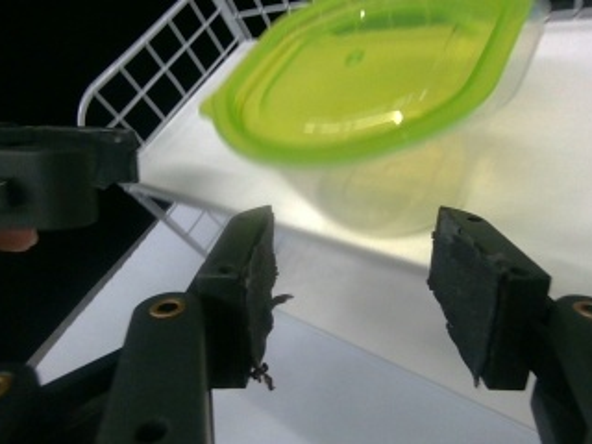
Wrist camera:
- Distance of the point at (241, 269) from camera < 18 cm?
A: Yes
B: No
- A
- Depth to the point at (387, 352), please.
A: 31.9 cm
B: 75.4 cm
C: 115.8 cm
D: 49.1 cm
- A
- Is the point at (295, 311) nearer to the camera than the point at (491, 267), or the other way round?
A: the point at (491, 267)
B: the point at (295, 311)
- A
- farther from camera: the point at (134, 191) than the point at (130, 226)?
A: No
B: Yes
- A
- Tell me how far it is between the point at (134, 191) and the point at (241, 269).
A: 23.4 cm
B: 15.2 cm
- A
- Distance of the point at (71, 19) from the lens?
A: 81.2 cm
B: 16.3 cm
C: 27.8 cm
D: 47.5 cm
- D
